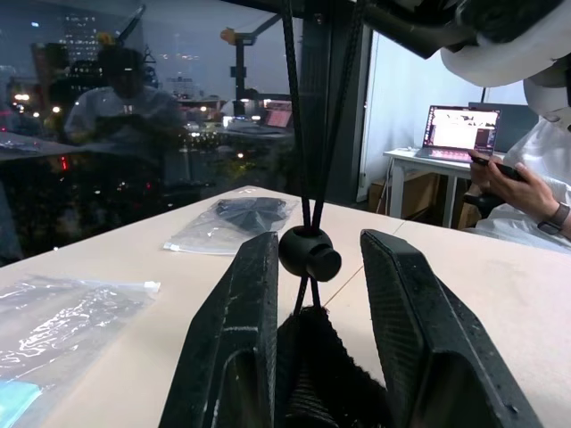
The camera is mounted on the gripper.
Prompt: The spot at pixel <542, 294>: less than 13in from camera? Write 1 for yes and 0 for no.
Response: 0

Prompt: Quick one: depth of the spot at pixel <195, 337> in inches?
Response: Its depth is about 2.5in.

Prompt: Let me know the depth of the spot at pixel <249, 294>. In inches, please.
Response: Around 2.7in.

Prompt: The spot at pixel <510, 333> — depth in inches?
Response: The camera is 14.8in from the spot at pixel <510, 333>.

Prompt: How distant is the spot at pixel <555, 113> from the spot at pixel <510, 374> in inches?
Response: It's about 8.5in.

